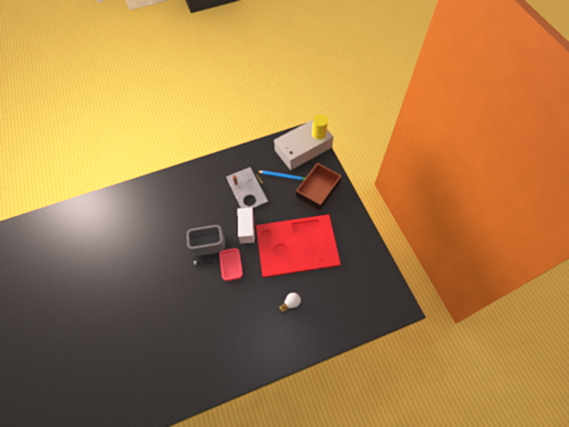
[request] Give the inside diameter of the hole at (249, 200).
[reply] approx. 3.8 centimetres
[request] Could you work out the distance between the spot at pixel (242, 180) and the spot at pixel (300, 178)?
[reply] approx. 17.0 centimetres
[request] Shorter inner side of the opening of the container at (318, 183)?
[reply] approx. 7.3 centimetres
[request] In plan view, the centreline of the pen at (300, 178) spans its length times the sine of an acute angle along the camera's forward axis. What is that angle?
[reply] approx. 12 degrees
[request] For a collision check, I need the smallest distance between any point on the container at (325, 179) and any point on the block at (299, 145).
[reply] approx. 4.2 centimetres
